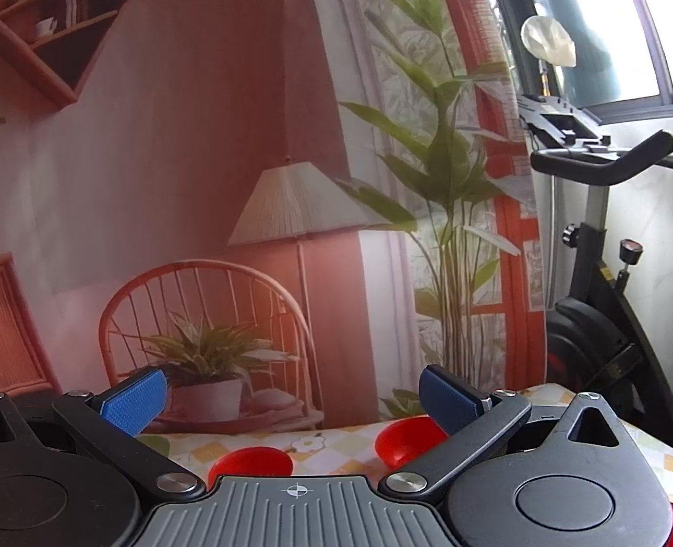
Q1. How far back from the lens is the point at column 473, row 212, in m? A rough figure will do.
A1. Approx. 0.72 meters.

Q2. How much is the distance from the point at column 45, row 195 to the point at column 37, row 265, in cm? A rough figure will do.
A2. Approx. 14 centimeters.

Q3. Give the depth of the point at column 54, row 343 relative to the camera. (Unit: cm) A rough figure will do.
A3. Approx. 62 centimeters.

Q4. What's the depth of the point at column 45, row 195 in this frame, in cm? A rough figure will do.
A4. Approx. 56 centimeters.

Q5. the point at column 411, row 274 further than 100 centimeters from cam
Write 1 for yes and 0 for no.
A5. 0

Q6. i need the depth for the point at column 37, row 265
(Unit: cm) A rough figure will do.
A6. Approx. 58 centimeters.

